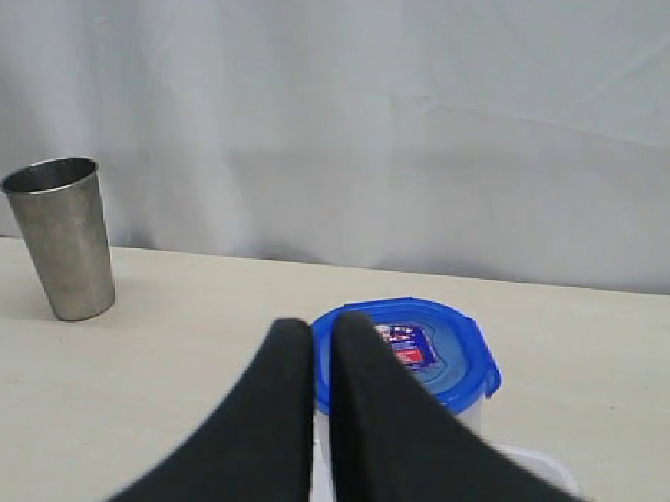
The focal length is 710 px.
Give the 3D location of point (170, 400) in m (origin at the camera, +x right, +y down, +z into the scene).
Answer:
(-0.133, 0.121, 0.575)

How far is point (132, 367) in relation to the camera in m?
0.617

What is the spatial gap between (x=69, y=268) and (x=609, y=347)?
484 millimetres

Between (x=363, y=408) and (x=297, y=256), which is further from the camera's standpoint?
(x=297, y=256)

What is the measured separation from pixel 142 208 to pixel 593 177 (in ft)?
1.563

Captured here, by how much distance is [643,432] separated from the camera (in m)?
0.514

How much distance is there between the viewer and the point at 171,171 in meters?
0.761

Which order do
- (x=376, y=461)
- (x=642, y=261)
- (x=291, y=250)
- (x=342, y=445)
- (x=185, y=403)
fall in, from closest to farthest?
(x=376, y=461) → (x=342, y=445) → (x=185, y=403) → (x=642, y=261) → (x=291, y=250)

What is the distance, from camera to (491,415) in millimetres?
536

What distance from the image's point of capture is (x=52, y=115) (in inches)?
30.15

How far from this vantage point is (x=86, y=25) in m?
0.694

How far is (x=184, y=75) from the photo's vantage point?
0.694 metres

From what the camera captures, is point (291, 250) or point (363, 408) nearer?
point (363, 408)

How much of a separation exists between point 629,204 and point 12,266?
0.657 metres

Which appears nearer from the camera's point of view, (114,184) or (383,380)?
(383,380)

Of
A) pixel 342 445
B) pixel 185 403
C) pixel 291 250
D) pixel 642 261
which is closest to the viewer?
pixel 342 445

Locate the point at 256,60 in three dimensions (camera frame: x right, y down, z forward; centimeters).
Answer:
(-7.6, -18.2, 66.5)

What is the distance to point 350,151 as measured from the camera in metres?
0.690

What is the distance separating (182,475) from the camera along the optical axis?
69 mm

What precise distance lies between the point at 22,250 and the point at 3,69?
219 millimetres

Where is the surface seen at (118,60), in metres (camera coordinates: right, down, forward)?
(-0.222, -0.195, 0.706)

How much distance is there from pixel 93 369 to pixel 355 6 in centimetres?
39.3

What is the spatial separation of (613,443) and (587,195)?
0.760 ft
